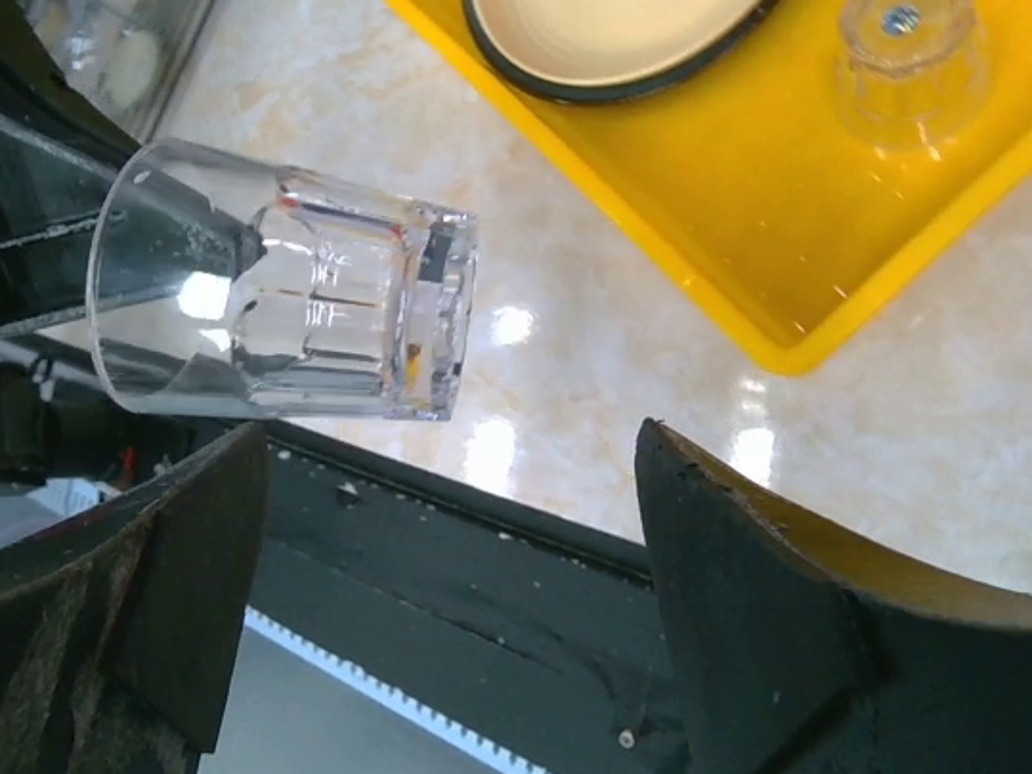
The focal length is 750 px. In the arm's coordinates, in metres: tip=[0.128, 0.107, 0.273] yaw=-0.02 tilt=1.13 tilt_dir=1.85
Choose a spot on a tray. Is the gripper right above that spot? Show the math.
Tray: pixel (790, 224)
Where the gripper would land: (739, 452)
Gap right in the image ≈ 0.032 m
Gap up in the image ≈ 0.114 m
Image right, in the arm's axes = (cos(yaw), sin(yaw)) = (cos(-0.02), sin(-0.02)) = (1.000, -0.020)
Image up, in the arm's axes = (-sin(yaw), cos(yaw)) = (0.020, 1.000)
Move = gap right · image right + gap up · image up = 0.032 · (1.000, -0.020) + 0.114 · (0.020, 1.000) = (0.034, 0.113) m
Goal = tip + move = (0.128, 0.107) + (0.034, 0.113) = (0.162, 0.220) m
Distance to move = √(0.034² + 0.113²) = 0.118 m
Lined up (within 0.02 m)? 0.118 ≥ 0.02, so no
